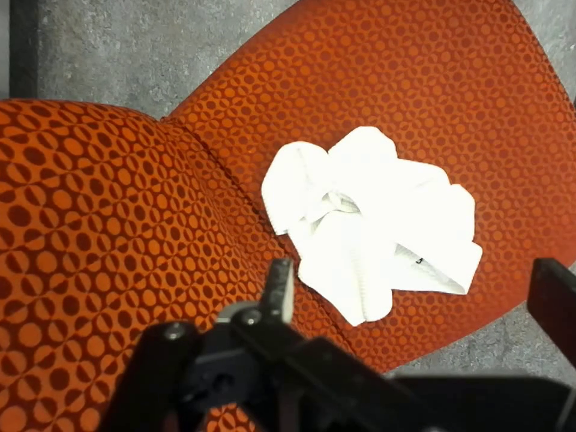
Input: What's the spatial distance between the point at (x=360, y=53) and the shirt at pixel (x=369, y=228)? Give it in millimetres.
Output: Approx. 220 millimeters.
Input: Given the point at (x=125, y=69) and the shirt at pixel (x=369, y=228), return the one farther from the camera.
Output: The point at (x=125, y=69).
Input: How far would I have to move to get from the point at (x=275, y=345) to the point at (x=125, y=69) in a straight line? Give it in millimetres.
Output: Approx. 1141 millimeters.
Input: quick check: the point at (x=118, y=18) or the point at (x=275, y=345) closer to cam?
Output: The point at (x=275, y=345).
